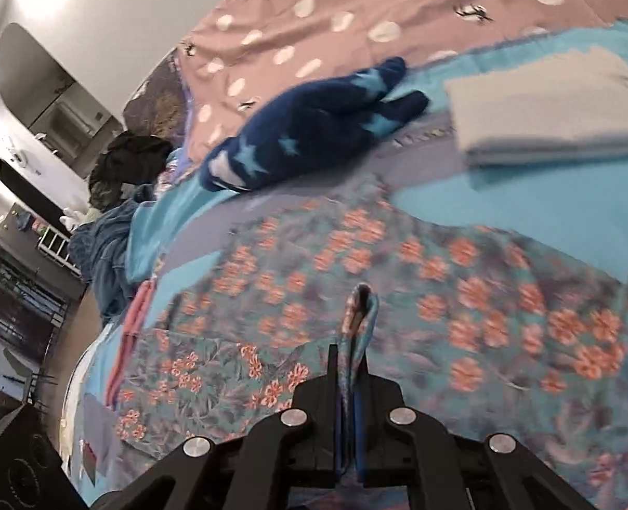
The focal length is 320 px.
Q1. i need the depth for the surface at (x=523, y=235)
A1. Around 16.0 centimetres.

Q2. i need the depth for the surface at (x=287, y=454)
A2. Around 6.9 centimetres.

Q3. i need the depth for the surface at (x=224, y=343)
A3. Around 27.7 centimetres.

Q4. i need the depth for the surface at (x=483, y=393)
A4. Around 13.2 centimetres.

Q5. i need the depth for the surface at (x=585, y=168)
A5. Around 16.1 centimetres.

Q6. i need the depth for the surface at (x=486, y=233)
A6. Around 17.6 centimetres.

